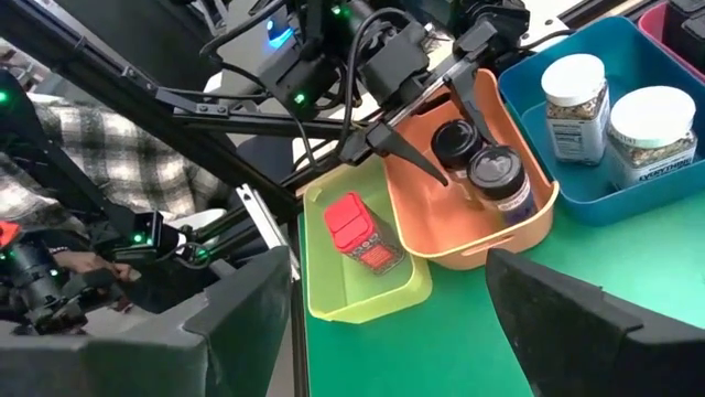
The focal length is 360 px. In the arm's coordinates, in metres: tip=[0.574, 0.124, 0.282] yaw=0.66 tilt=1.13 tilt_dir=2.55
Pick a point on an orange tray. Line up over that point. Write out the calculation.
Orange tray: at (448, 232)
Going straight down, the gripper lands: below the image
Offset right in the image ~ -0.056 m
Offset up in the image ~ 0.175 m
Image right, in the arm's axes = (cos(yaw), sin(yaw)) = (cos(0.66), sin(0.66)) = (0.790, 0.613)
Image up, in the arm's axes = (-sin(yaw), cos(yaw)) = (-0.613, 0.790)
Move = offset right * image right + offset up * image up = -0.056 * (0.790, 0.613) + 0.175 * (-0.613, 0.790) = (-0.152, 0.104) m
Target = tip + move = (0.574, 0.124) + (-0.152, 0.104) = (0.422, 0.228) m
Distance to move = sqrt((-0.152)**2 + 0.104**2) = 0.184 m
Lined up to begin with (within 0.02 m)? 0.184 >= 0.02, so no
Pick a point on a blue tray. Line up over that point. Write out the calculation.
Blue tray: at (640, 66)
Going straight down, the gripper lands: below the image
Offset right in the image ~ 0.173 m
Offset up in the image ~ 0.268 m
Image right, in the arm's axes = (cos(yaw), sin(yaw)) = (cos(0.66), sin(0.66)) = (0.790, 0.613)
Image up, in the arm's axes = (-sin(yaw), cos(yaw)) = (-0.613, 0.790)
Move = offset right * image right + offset up * image up = 0.173 * (0.790, 0.613) + 0.268 * (-0.613, 0.790) = (-0.028, 0.318) m
Target = tip + move = (0.574, 0.124) + (-0.028, 0.318) = (0.546, 0.442) m
Distance to move = sqrt((-0.028)**2 + 0.318**2) = 0.319 m
Lined up to begin with (within 0.02 m)? 0.319 >= 0.02, so no
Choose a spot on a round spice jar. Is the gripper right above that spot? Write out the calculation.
Round spice jar: at (496, 170)
Going straight down, the gripper lands: below the image
Offset right in the image ~ 0.023 m
Offset up in the image ~ 0.149 m
Image right, in the arm's axes = (cos(yaw), sin(yaw)) = (cos(0.66), sin(0.66)) = (0.790, 0.613)
Image up, in the arm's axes = (-sin(yaw), cos(yaw)) = (-0.613, 0.790)
Move = offset right * image right + offset up * image up = 0.023 * (0.790, 0.613) + 0.149 * (-0.613, 0.790) = (-0.073, 0.132) m
Target = tip + move = (0.574, 0.124) + (-0.073, 0.132) = (0.501, 0.256) m
Distance to move = sqrt((-0.073)**2 + 0.132**2) = 0.151 m
Lined up (within 0.02 m)? 0.151 >= 0.02, so no
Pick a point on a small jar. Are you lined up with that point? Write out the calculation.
Small jar: at (574, 83)
Going straight down, the gripper lands: below the image
Offset right in the image ~ 0.102 m
Offset up in the image ~ 0.205 m
Image right, in the arm's axes = (cos(yaw), sin(yaw)) = (cos(0.66), sin(0.66)) = (0.790, 0.613)
Image up, in the arm's axes = (-sin(yaw), cos(yaw)) = (-0.613, 0.790)
Move = offset right * image right + offset up * image up = 0.102 * (0.790, 0.613) + 0.205 * (-0.613, 0.790) = (-0.045, 0.224) m
Target = tip + move = (0.574, 0.124) + (-0.045, 0.224) = (0.529, 0.348) m
Distance to move = sqrt((-0.045)**2 + 0.224**2) = 0.228 m
Lined up (within 0.02 m)? 0.228 >= 0.02, so no
